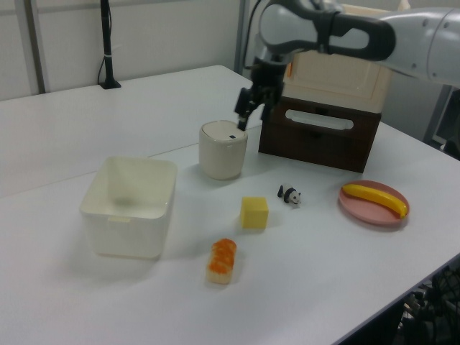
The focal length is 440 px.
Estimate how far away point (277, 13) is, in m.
0.760
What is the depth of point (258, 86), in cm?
96.2
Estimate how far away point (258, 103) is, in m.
0.984
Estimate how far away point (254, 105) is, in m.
0.982
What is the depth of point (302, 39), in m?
0.747
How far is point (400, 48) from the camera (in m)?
0.665
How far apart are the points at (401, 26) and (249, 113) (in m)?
0.399
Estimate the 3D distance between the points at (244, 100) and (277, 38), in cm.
21.0
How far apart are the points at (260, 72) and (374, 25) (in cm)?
31.8
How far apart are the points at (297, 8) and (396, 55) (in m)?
0.187
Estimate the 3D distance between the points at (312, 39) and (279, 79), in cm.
22.7
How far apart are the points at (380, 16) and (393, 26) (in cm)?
3.0
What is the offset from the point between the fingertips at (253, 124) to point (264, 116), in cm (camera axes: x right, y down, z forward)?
2.9, -2.4, 2.3
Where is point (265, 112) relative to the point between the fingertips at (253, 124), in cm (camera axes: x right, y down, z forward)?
3.1, -3.2, 1.9
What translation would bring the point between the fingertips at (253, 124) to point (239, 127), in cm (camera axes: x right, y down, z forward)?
-3.4, 1.1, -4.3
